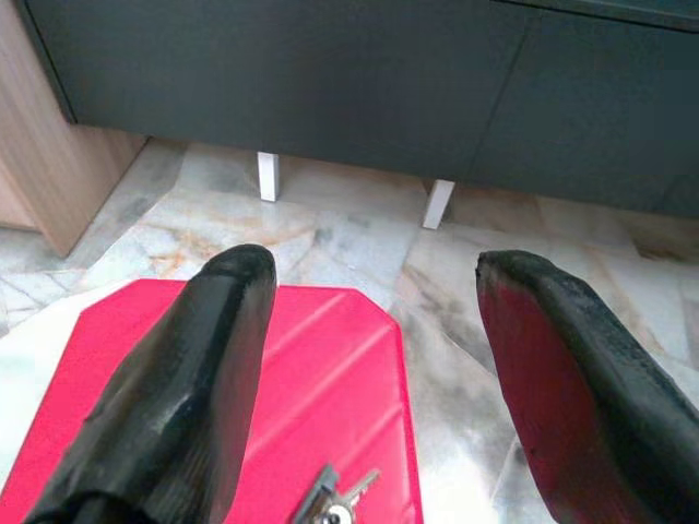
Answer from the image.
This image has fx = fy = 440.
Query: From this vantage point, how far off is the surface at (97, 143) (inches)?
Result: 36.7
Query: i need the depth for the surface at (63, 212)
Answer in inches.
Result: 34.1
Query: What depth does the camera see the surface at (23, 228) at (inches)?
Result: 33.5
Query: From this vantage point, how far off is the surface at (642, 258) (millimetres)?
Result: 1060
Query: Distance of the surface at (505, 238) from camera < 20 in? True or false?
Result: false
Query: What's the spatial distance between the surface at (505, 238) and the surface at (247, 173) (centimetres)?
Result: 65.7
